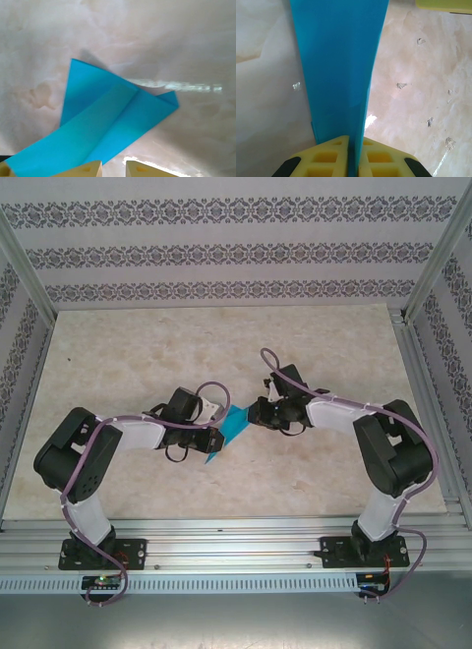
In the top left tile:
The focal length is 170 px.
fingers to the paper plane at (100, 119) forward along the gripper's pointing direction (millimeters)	37
